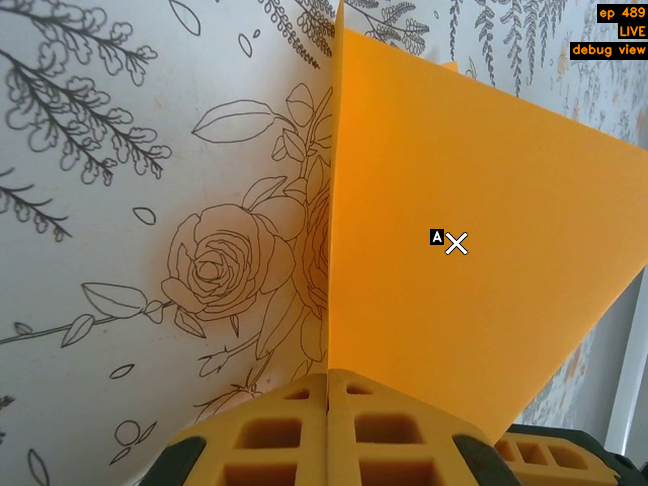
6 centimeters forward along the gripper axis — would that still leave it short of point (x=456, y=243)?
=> no
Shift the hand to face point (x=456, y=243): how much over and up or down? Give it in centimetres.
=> right: 3.3 centimeters, up: 2.7 centimeters
